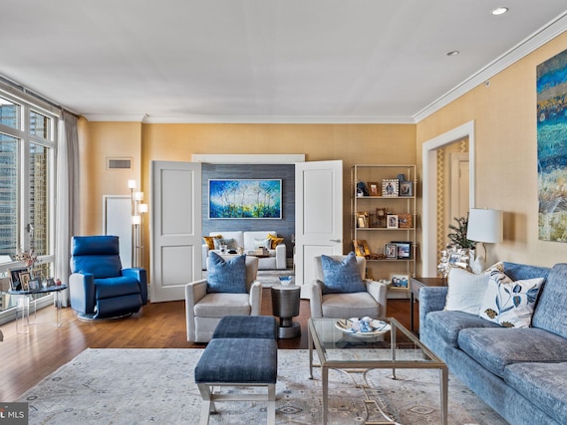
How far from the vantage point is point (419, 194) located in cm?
616

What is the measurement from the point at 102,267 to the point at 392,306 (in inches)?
155

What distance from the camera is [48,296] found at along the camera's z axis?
556cm

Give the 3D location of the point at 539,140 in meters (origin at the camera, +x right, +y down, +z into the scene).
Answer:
(2.12, -0.59, 3.34)

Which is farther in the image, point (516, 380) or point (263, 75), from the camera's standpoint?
point (263, 75)

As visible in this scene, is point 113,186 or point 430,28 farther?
point 113,186

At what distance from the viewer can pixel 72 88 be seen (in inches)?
187

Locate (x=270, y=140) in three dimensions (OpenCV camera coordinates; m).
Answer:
(-0.20, -1.13, 6.27)

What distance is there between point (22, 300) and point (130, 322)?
1.31 metres

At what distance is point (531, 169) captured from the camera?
3.47 meters

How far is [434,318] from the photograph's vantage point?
3.22m

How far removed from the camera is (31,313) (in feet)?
16.5

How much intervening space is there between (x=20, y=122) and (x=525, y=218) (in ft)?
18.6

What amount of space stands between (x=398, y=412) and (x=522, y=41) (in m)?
3.18

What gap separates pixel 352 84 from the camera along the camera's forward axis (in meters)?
4.66

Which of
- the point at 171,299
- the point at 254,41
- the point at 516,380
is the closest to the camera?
the point at 516,380

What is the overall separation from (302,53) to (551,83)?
2078 mm

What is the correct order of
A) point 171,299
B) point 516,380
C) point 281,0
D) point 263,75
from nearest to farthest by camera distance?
point 516,380 < point 281,0 < point 263,75 < point 171,299

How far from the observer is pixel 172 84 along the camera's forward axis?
4.62 metres

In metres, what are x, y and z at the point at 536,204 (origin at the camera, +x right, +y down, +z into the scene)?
(2.14, -0.07, 3.41)

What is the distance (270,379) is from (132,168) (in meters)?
4.67

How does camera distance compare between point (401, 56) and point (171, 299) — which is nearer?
point (401, 56)

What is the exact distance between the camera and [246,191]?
9.61 m
